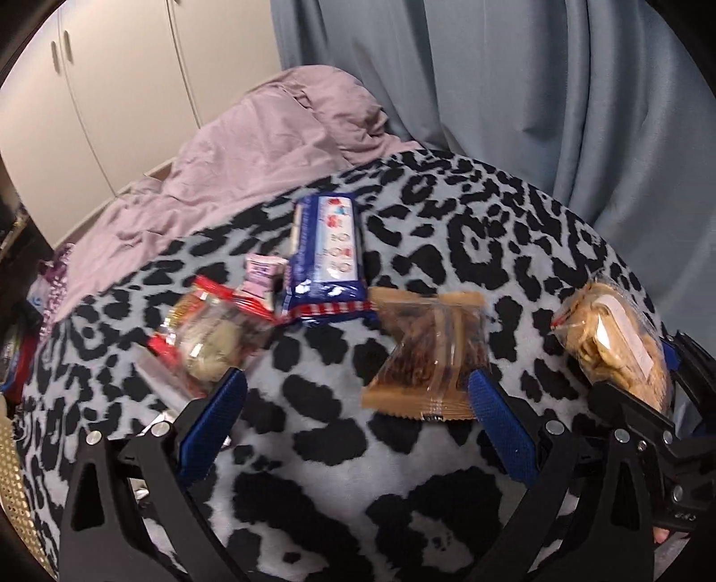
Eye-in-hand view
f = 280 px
**Question:** Is the long blue cracker pack near (327, 255) in excess of 200 millimeters from the lens? Return a boolean.
**Answer:** false

**Question:** Which one is farther, camera-wise: the pink duvet near (251, 148) or the grey-blue curtain near (537, 90)? Tell me briefly.
**Answer:** The pink duvet, it's more distant.

**Question:** Estimate how far from the lens the brown snack packet near (430, 354) is. Report lengths in millimeters. Tell me briefly.
**Answer:** 121 millimeters from the camera.

**Question:** depth from camera for pixel (420, 87)
Report lengths in millimeters. Tell me briefly.
**Answer:** It's about 490 millimeters away.

**Question:** farther from camera: the leopard-print blanket near (340, 470) or the small pink packet near (262, 278)? Tell me briefly.
**Answer:** My answer is the small pink packet.

